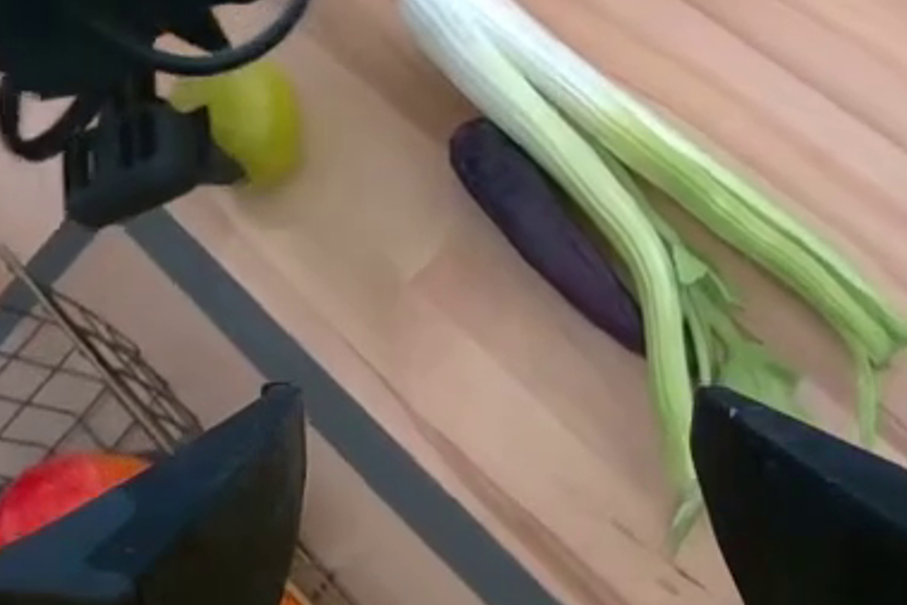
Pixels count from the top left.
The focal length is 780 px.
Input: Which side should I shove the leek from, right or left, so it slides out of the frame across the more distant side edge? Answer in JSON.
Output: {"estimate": "right"}
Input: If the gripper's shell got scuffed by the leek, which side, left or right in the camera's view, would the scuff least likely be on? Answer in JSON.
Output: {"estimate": "left"}
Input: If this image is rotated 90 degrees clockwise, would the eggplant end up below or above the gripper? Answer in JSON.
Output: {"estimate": "below"}
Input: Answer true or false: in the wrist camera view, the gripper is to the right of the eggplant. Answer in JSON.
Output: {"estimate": "false"}
